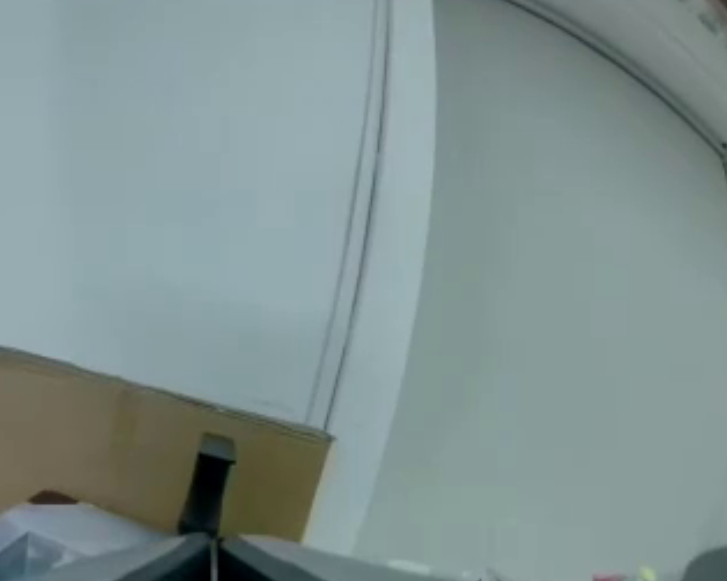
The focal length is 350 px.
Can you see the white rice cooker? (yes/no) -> No.
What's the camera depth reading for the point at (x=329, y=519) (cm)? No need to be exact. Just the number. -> 48
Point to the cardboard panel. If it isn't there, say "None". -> (x=137, y=457)
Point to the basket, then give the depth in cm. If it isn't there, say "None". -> None
